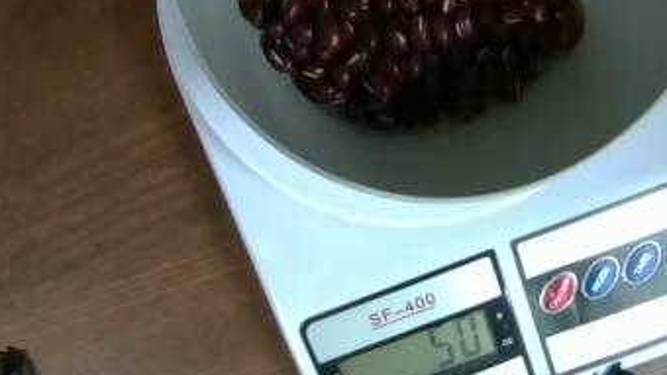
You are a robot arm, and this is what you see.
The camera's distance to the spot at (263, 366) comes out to 24 centimetres.
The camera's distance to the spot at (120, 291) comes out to 23 centimetres.
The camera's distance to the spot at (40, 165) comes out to 22 centimetres.
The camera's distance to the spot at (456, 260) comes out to 21 centimetres.
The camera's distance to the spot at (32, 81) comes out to 22 centimetres.
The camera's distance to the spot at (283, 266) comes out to 20 centimetres.
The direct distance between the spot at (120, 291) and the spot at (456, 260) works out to 12 centimetres.
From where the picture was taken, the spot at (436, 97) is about 17 centimetres away.
